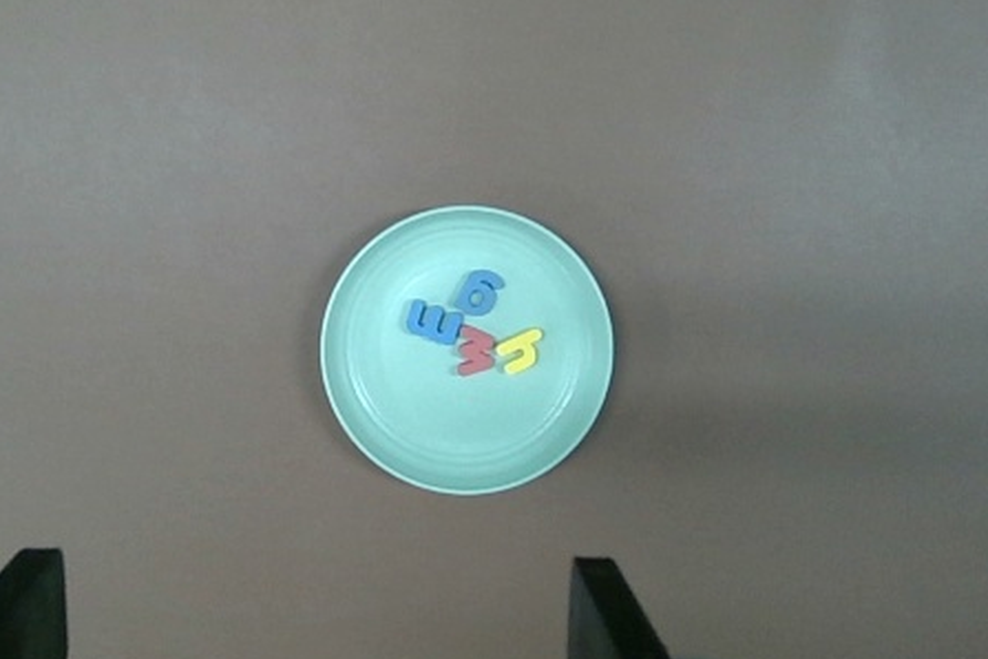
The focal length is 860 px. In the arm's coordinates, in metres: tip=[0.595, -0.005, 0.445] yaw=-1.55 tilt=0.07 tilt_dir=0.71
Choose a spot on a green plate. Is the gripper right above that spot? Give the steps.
Green plate: pixel (390, 438)
Where the gripper would land: (389, 341)
Gap right in the image ≈ 0.000 m
Gap up in the image ≈ -0.070 m
Image right, in the arm's axes = (cos(yaw), sin(yaw)) = (cos(-1.55), sin(-1.55)) = (0.021, -1.000)
Image up, in the arm's axes = (-sin(yaw), cos(yaw)) = (1.000, 0.021)
Move = gap right * image right + gap up * image up = 0.000 * (0.021, -1.000) + (-0.070) * (1.000, 0.021) = (-0.070, -0.001) m
Goal = tip + move = (0.595, -0.005) + (-0.070, -0.001) = (0.525, -0.006) m
Length of the move = sqrt((-0.070)^2 + (-0.001)^2) = 0.070 m
Lined up (within 0.02 m)? 0.070 >= 0.02, so no
